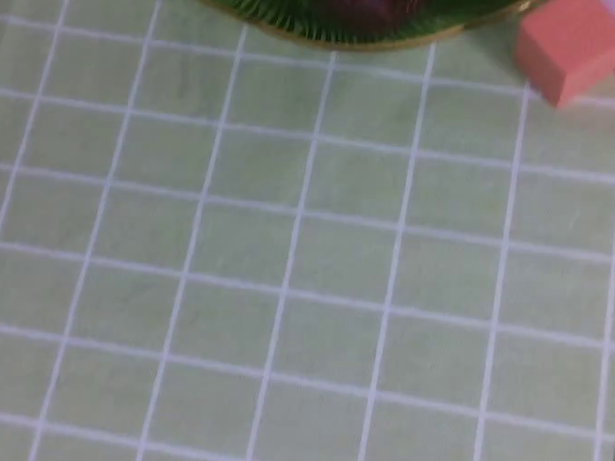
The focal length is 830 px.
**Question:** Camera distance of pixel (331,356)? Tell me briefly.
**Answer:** Pixel (331,356) sits 367 millimetres from the camera.

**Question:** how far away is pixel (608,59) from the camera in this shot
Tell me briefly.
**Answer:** Along the camera's viewing axis, pixel (608,59) is 361 millimetres out.

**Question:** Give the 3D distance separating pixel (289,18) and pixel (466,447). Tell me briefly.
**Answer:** The real-world distance between pixel (289,18) and pixel (466,447) is approximately 216 millimetres.

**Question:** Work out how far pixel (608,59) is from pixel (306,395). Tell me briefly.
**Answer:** Pixel (608,59) and pixel (306,395) are 200 millimetres apart.

